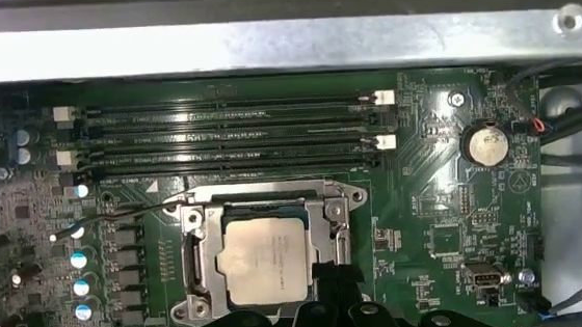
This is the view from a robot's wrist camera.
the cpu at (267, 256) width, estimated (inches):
2
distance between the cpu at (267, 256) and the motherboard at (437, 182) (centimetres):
9
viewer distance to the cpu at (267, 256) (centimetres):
20
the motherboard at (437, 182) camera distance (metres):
0.21
